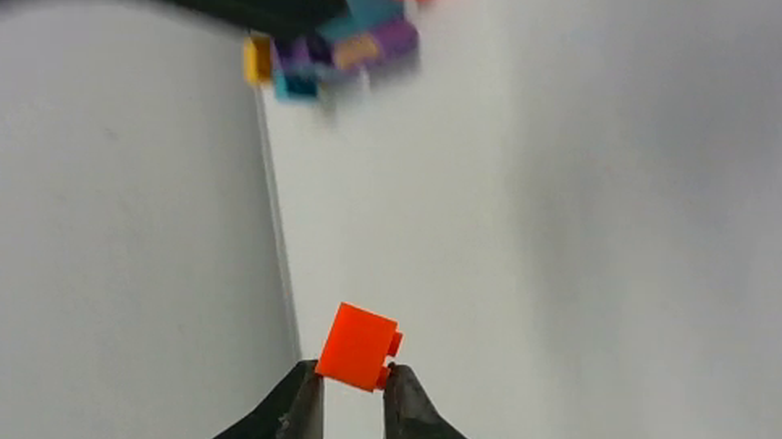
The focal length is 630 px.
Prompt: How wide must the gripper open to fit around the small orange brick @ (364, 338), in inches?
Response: Around 0.5 inches across.

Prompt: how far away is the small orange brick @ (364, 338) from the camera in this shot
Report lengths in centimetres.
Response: I'd say 13.4 centimetres.

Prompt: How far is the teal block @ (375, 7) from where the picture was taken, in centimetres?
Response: Close to 42.1 centimetres.

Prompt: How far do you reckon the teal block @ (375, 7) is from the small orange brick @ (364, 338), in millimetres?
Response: I get 356 millimetres.

